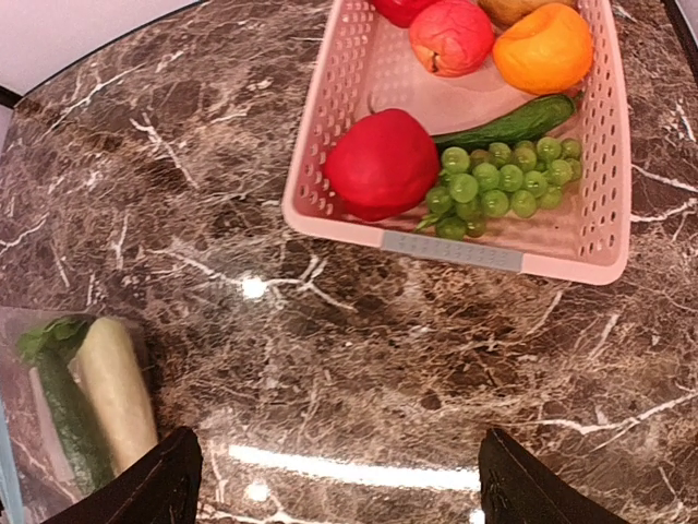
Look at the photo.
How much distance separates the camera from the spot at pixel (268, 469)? 29.5 cm
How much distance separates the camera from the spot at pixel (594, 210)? 21.2 cm
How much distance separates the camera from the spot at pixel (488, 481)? 8.5 cm
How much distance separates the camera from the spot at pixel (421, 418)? 26.8 cm
